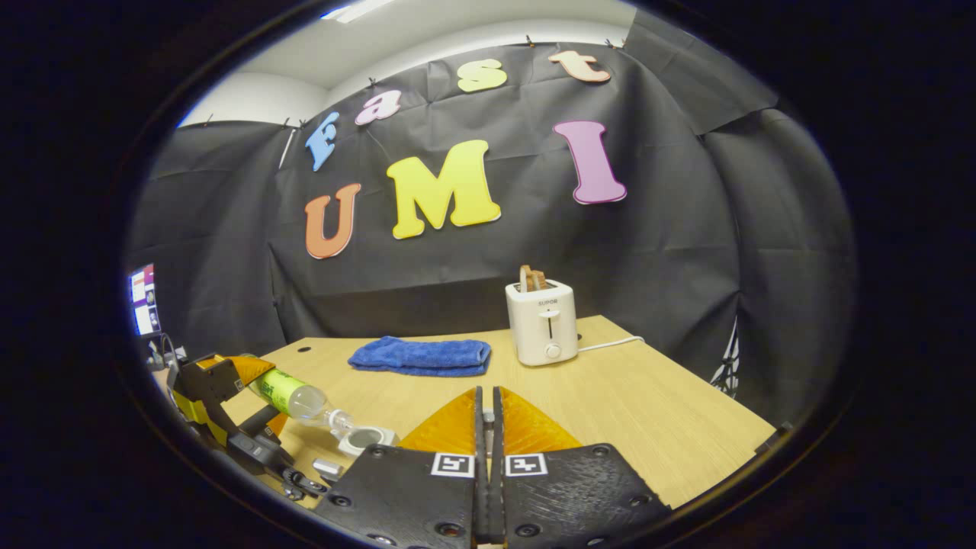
Euclidean the white toaster at x=544, y=307–the blue towel at x=445, y=359 (centimeters): 22.3
true width of the white toaster (centimeters): 12.5
